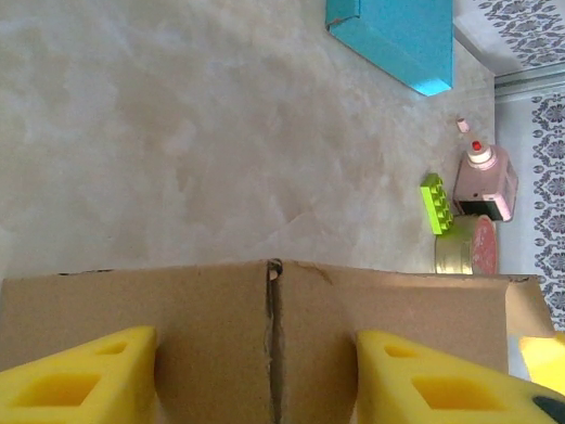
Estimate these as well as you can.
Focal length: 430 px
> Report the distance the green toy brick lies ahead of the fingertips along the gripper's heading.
In the pointing direction, the distance still to close between the jaws and the green toy brick is 35.2 centimeters.
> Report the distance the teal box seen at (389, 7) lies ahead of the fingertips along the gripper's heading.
In the pointing direction, the distance still to close between the jaws and the teal box is 33.5 centimeters.
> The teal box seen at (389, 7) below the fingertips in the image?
No.
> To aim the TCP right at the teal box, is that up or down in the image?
Pointing the TCP at the teal box means moving it in the image up.
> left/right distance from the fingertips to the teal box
To line the gripper up with the teal box, it needs to move 11.7 centimeters right.
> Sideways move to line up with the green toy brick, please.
Compared with the fingertips, the green toy brick sits off to the side by 20.4 centimeters right.
